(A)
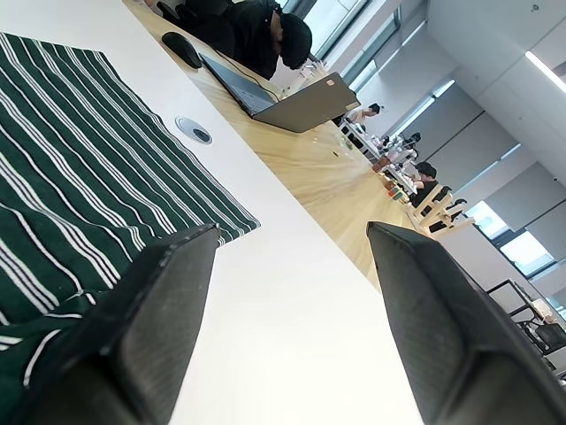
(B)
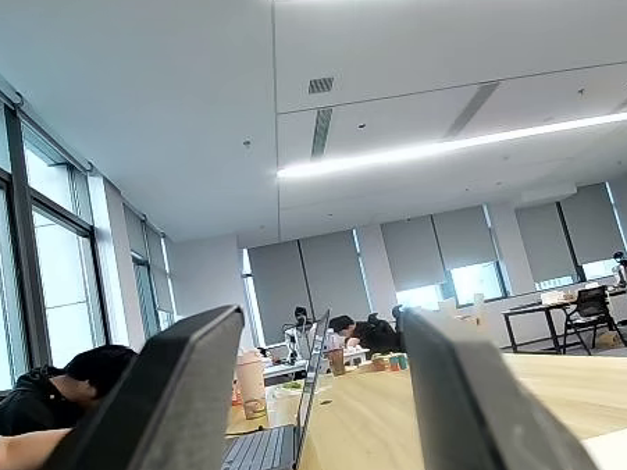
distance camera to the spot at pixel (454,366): 0.069 m
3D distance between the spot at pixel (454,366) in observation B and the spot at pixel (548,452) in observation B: 0.018 m
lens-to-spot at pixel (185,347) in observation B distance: 0.069 m
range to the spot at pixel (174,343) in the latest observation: 0.071 m
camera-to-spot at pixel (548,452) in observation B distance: 0.059 m
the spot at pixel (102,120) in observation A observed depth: 0.276 m
